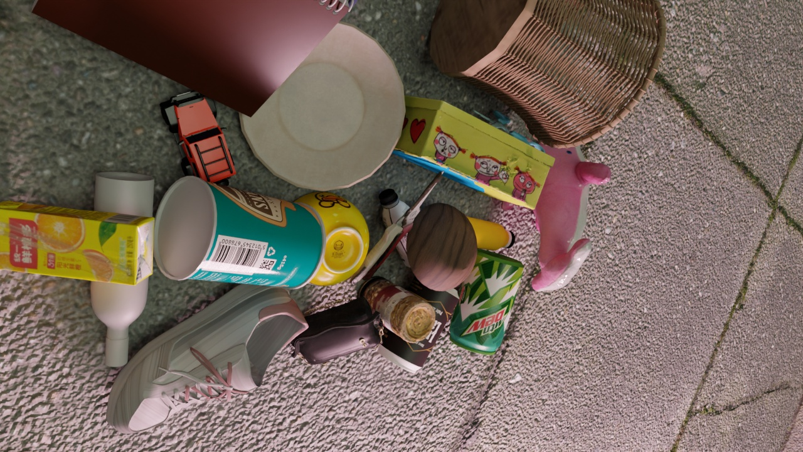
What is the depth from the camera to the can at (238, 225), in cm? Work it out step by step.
Edge pixels: (155, 226), (324, 238)
Real size across the view ≈ 17.7 cm
Size in the image = √((324 − 155)² + (238 − 226)²) = 169 px
Focal length ≈ 580 px
Depth = focal length × real size / size in the image = 580 × 17.7 / 169 = 60.7 cm
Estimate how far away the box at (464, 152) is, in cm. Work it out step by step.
Edge pixels: (403, 120), (545, 182)
Real size across the view ≈ 20.2 cm
Size in the image = √((545 − 403)² + (182 − 120)²) = 155 px
Depth = focal length × real size / size in the image = 580 × 20.2 / 155 = 75.6 cm
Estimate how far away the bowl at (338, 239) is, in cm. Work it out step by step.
Edge pixels: (329, 192), (329, 285)
Real size across the view ≈ 11.3 cm
Size in the image = 285 − 192 = 93 px
Depth = focal length × real size / size in the image = 580 × 11.3 / 93 = 70.5 cm
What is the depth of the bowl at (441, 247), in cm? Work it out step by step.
Edge pixels: (441, 203), (441, 291)
Real size across the view ≈ 11.8 cm
Size in the image = 291 − 203 = 88 px
Depth = focal length × real size / size in the image = 580 × 11.8 / 88 = 77.8 cm
